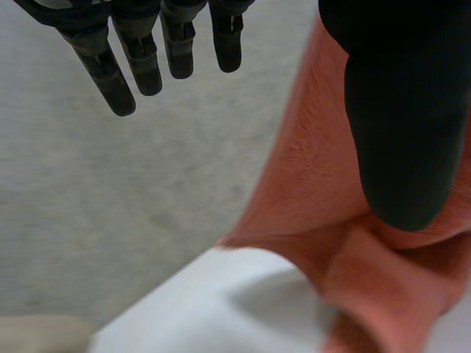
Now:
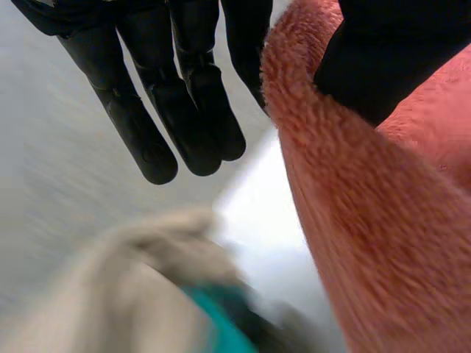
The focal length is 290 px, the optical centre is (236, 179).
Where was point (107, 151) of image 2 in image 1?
[8, 201]
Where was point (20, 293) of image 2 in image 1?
out of view
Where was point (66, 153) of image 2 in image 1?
out of view
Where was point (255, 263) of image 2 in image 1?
out of view
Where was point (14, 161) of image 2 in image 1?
out of view
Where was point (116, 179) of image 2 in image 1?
[4, 235]
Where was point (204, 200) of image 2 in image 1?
[101, 287]
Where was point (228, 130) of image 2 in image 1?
moved
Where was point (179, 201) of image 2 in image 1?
[71, 281]
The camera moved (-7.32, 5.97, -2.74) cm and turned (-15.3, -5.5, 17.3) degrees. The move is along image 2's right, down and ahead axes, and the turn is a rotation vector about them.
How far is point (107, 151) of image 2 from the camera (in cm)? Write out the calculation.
Match in image 1: (8, 201)
Lens distortion: small
Without the rotation = (8, 201) rotated by (15.3, 5.5, -17.3) degrees = (57, 183)
Disparity in x = 57 − 107 = -50 px
Pixels from centre = 57 − 236 = -179 px
Depth = (focal length × move right − pixels from centre × move ahead) / disparity = (290 × (-7.32) − (-179) × (-2.74)) / (-50) = (-2122.8 − 490.46) / (-50) = -2613.26 / (-50) = 52.3 cm
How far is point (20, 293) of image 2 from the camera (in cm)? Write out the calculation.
Match in image 1: out of view, so can't triangulate
Depth by eye ≈ 45.8 cm
